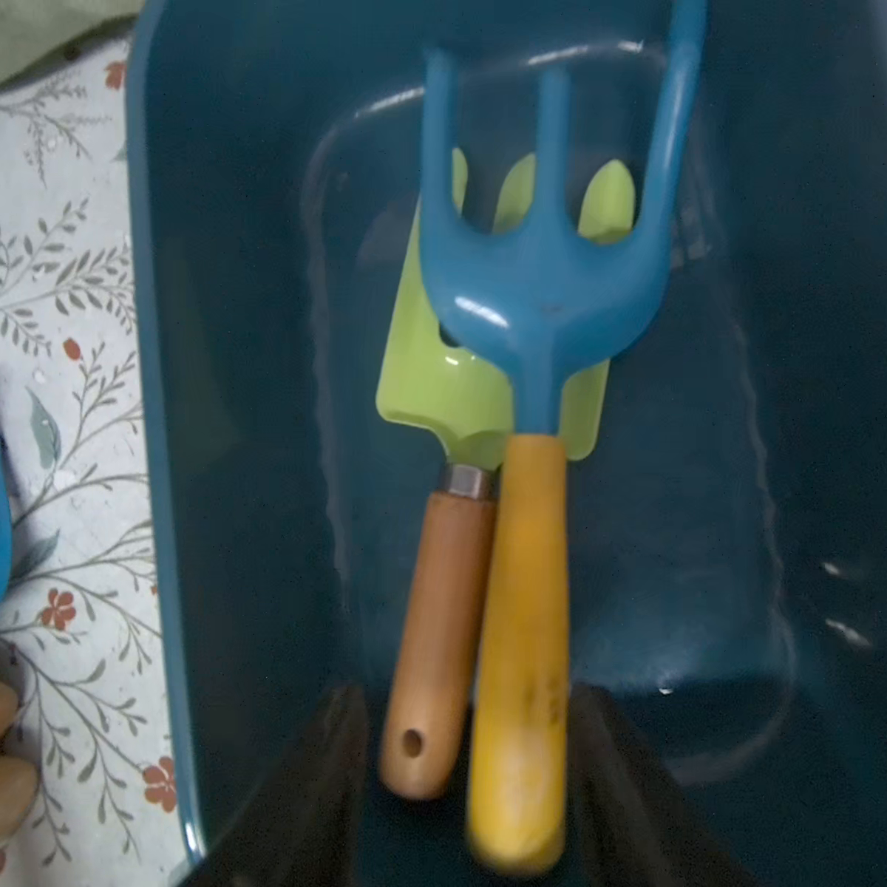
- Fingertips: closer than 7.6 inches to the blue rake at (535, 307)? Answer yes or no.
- Yes
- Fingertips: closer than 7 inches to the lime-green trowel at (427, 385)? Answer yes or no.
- Yes
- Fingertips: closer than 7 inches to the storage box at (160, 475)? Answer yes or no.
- Yes
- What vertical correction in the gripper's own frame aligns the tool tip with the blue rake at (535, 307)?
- Up by 2.3 inches
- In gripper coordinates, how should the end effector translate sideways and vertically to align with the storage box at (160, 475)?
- Left by 2.7 inches, up by 1.2 inches
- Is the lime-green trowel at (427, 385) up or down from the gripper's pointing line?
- Up
